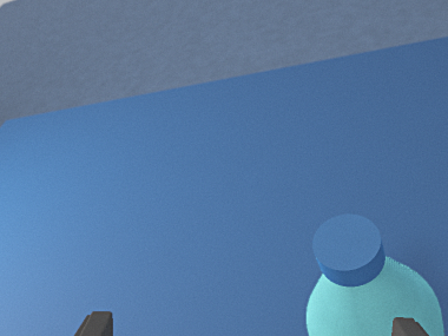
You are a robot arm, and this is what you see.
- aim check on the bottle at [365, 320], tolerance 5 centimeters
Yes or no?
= no
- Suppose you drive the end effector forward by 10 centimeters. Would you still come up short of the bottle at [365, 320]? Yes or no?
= no
